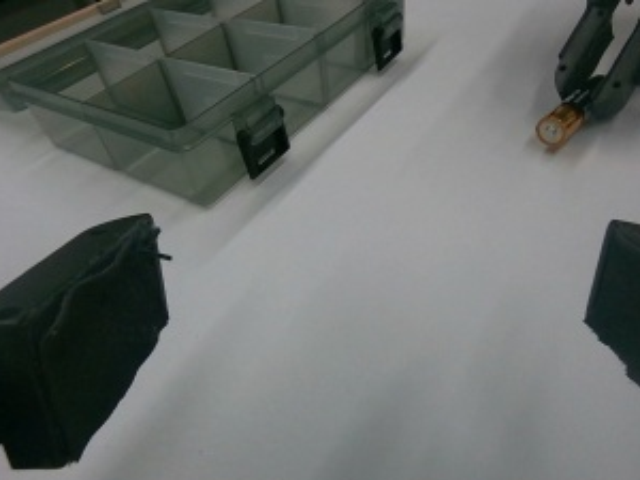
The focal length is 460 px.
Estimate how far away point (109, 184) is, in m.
0.23
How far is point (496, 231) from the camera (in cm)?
18.6
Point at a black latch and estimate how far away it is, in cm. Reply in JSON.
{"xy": [263, 141], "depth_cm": 21.1}
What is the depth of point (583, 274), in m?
0.17
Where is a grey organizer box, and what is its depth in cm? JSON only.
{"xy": [171, 90], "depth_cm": 24.0}
